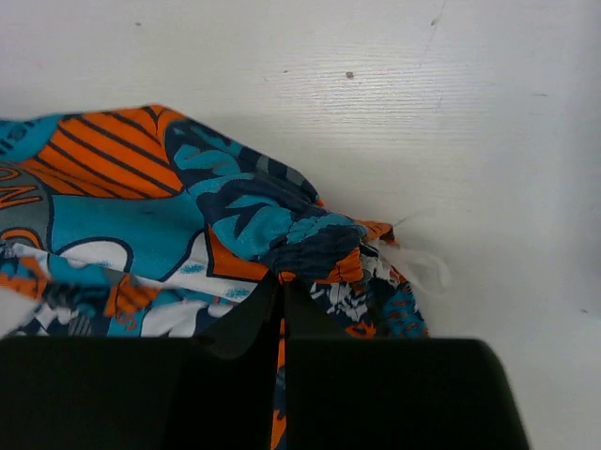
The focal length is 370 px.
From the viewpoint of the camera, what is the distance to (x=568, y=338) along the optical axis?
0.295 m

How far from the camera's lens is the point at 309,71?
0.308 metres

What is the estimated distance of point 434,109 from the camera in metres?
0.290

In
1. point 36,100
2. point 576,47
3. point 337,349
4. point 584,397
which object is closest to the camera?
point 337,349

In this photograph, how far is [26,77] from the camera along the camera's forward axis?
378 millimetres

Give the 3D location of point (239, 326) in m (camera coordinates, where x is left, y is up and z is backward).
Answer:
(0.014, -0.022, -0.084)

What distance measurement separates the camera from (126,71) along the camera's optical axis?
34.9cm

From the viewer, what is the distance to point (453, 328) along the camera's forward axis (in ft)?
1.038

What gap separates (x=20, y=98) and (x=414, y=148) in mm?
405

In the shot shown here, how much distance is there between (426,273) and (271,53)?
0.230 meters

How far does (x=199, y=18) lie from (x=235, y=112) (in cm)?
8.7

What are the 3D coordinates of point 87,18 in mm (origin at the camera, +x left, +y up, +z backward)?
(204, 204, -349)

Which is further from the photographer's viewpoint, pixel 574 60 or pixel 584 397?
pixel 584 397

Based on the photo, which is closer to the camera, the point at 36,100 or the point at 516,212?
the point at 516,212

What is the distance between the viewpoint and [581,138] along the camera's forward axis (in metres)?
0.269

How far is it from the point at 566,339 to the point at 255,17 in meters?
0.372

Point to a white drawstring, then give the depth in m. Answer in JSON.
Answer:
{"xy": [418, 264], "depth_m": 0.315}

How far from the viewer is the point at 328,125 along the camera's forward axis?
31.2 centimetres
